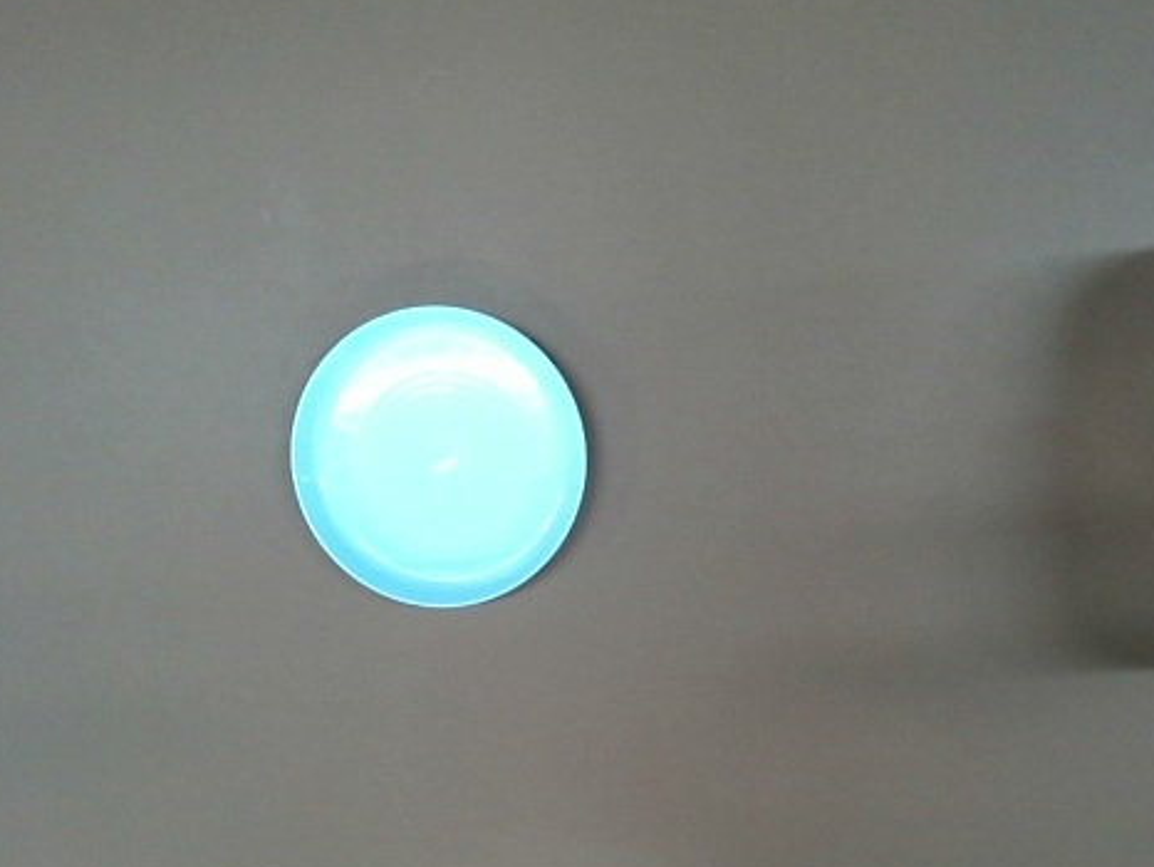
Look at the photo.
Q1. Can the hand, opened 30 cm, get around the light blue plate? Write 1 for yes and 0 for no.
A1. 1

